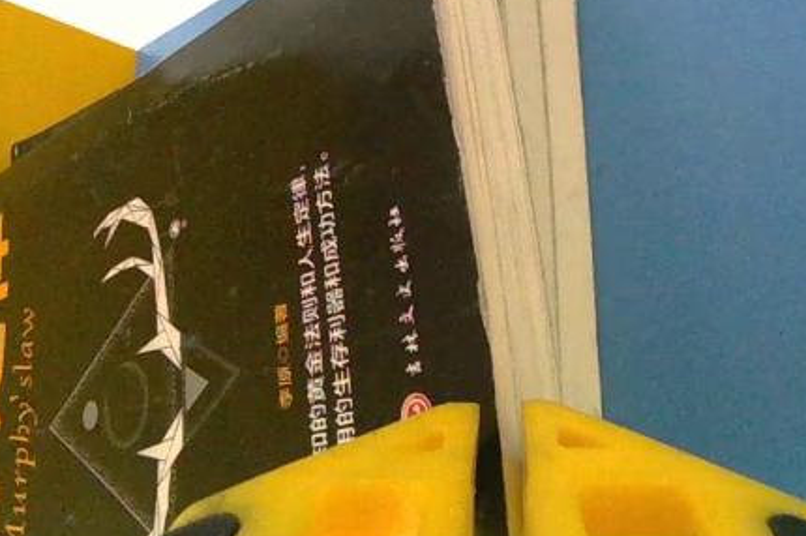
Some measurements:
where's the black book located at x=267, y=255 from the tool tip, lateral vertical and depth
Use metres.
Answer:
0.042 to the left, 0.000 up, 0.041 forward
